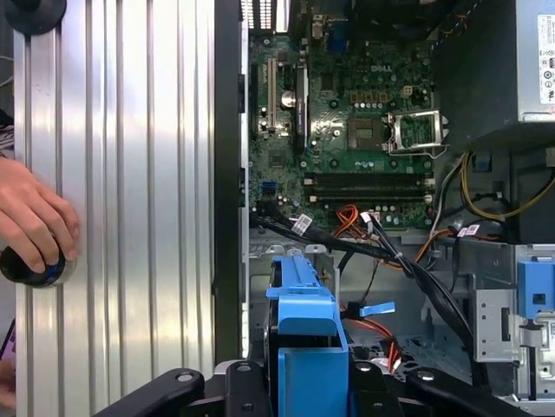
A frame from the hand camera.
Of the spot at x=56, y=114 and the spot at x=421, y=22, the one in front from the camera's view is the spot at x=421, y=22.
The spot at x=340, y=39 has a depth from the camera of 41.4 cm.
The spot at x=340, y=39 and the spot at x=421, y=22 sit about 9.5 cm from each other.
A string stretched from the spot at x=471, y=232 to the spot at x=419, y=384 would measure 29.2 cm.
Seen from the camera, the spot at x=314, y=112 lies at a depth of 43.2 cm.
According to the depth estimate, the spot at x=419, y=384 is 10.5 cm from the camera.
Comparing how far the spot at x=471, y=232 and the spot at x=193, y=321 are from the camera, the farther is the spot at x=193, y=321.
